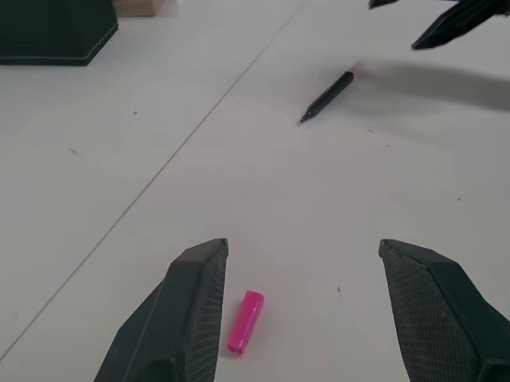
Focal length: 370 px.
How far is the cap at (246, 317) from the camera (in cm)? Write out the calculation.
True size ≈ 3.4 cm
Edges: (232, 352), (257, 292)
Size in the image = √((257 − 232)² + (352 − 292)²) = 65 px
Distance from the camera = focal length × true size ÷ size in the image = 370 × 3.4 ÷ 65 = 19.4 cm
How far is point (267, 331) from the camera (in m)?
0.191
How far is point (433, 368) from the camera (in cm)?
7.1
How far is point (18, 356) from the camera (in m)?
0.185
